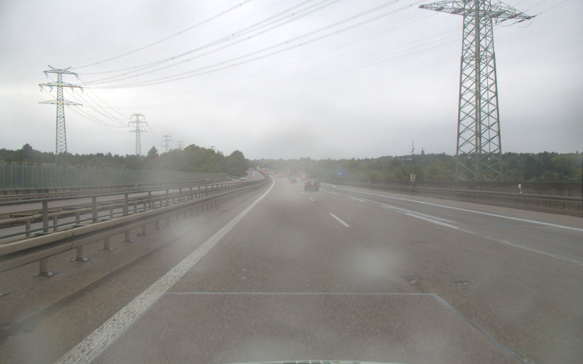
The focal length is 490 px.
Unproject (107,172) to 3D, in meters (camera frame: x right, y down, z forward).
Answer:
(-27.08, -0.95, 70.18)

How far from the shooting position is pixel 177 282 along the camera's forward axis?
736 cm

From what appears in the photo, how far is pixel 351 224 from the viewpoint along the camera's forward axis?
1677cm

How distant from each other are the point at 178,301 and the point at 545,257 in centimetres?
746

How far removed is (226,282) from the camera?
730 centimetres

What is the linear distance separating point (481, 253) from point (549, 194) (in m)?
18.8

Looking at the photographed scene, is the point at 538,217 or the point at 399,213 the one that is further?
the point at 399,213

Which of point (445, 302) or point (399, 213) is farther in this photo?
point (399, 213)

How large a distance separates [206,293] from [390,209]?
19.4 meters

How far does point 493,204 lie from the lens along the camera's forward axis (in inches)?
1192

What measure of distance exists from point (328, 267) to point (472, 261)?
116 inches

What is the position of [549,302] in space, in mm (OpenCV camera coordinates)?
(3281, 1523, 6345)

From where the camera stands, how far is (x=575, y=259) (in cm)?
969

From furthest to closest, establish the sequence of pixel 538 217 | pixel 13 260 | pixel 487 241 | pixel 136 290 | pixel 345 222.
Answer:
pixel 538 217
pixel 345 222
pixel 487 241
pixel 136 290
pixel 13 260

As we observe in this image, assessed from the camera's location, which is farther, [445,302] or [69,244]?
[69,244]

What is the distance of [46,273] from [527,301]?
6830 mm

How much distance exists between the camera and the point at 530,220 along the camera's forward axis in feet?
61.3

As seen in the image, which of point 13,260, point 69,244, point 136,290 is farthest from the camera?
point 69,244

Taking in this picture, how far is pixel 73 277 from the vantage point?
7194 millimetres

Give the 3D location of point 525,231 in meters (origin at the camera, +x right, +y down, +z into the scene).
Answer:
(6.92, 1.52, 14.81)

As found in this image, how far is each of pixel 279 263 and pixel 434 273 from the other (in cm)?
268

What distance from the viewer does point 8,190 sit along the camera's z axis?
4452 cm

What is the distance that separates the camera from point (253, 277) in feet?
25.2
